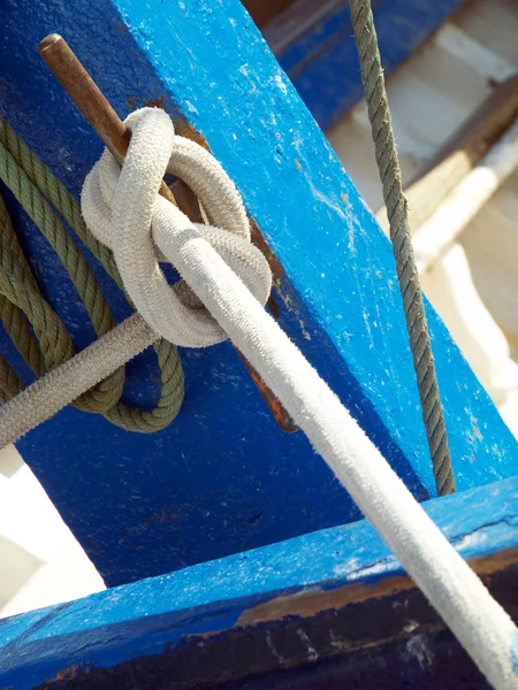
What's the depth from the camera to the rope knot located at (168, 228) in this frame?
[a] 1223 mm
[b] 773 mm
b

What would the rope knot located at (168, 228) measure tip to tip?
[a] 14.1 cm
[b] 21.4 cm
a

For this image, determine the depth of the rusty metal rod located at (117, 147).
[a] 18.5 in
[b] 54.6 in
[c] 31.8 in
c

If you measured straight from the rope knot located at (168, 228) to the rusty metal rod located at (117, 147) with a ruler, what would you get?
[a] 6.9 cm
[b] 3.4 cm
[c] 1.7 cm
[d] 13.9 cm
a

